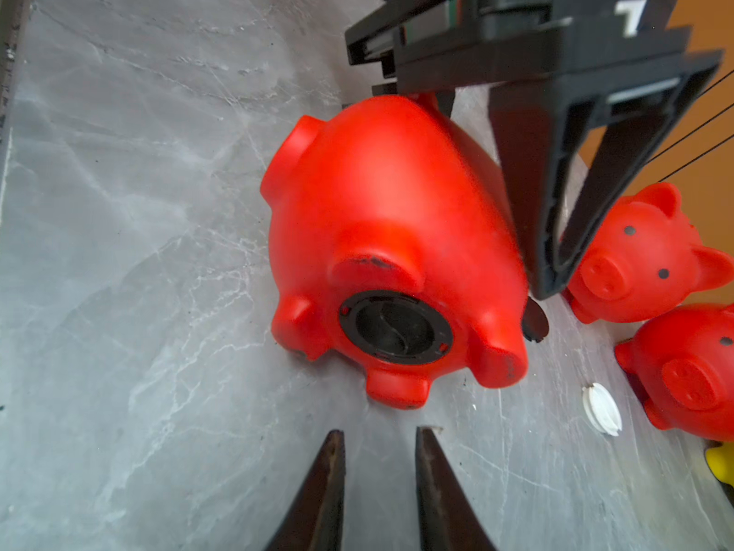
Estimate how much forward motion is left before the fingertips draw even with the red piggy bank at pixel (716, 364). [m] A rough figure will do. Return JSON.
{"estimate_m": 0.11}

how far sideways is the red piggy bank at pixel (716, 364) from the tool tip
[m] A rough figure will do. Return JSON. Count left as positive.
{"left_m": -0.25}

